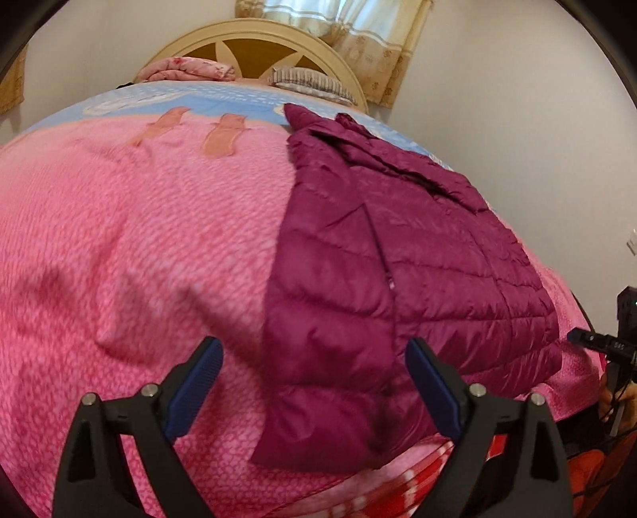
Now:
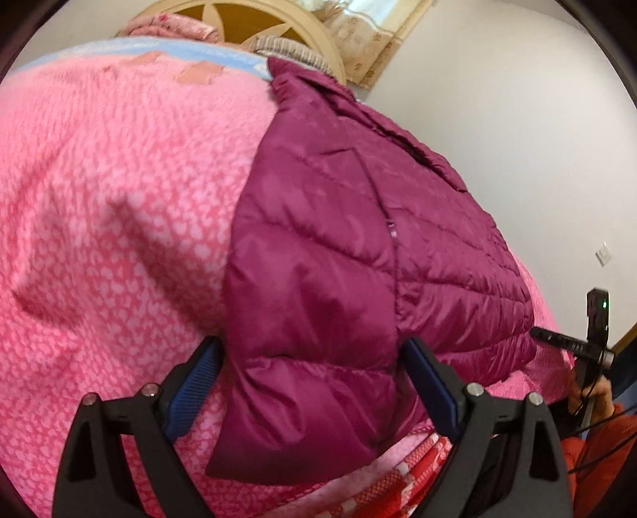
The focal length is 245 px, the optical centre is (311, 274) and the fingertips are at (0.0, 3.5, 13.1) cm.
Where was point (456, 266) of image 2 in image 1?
[454, 303]
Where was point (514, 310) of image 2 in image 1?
[531, 327]
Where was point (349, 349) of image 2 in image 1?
[351, 379]
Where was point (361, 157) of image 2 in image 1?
[369, 213]
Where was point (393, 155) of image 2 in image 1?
[403, 198]
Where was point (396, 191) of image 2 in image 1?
[400, 242]
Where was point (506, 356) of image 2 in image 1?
[524, 371]
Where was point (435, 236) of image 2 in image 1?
[434, 279]
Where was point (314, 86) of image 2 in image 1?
[326, 140]
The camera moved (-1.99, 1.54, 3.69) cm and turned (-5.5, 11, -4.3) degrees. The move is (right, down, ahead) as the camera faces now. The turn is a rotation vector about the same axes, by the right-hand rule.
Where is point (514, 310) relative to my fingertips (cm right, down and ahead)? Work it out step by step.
Match in image 1: (531, 327)
Lens distortion: too large to triangulate
Depth ≈ 18.7 cm
Right of the camera ≈ 20.9 cm
Down from the camera ≈ 3.8 cm
From the fingertips = (right, down, depth) − fingertips = (20.9, 3.8, 18.7) − (0.0, 3.5, 13.1) = (20.9, 0.3, 5.6) cm
If I closed now, would that point be between the fingertips? no
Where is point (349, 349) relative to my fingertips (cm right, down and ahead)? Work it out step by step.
Match in image 1: (351, 379)
Lens distortion: small
Corrected for the turn = (351, 379) rotated by (5.5, -11, 4.3) degrees = (296, 352)
Disparity in x = 296 − 349 = -53 px
Pixels from centre = 296 − 311 = -15 px
Depth = (focal length × move right − pixels from centre × move ahead) ÷ disparity = (245 × (-1.99) − (-15) × 3.69) ÷ (-53) = (-487.55 − (-55.35)) ÷ (-53) = -432.2 ÷ (-53) = 8.2 cm
Right of the camera = (x − centre x) × depth ÷ focal length = (349 − 311) × 8.2 ÷ 245 = 1.3 cm
Down from the camera = (y − centre y) × depth ÷ focal length = (349 − 274) × 8.2 ÷ 245 = 2.5 cm
From the fingertips = (right, down, depth) − fingertips = (1.3, 2.5, 8.2) − (0.0, 3.5, 13.1) = (1.3, -1.0, -4.9) cm
If I closed now, would that point be between the fingertips? no
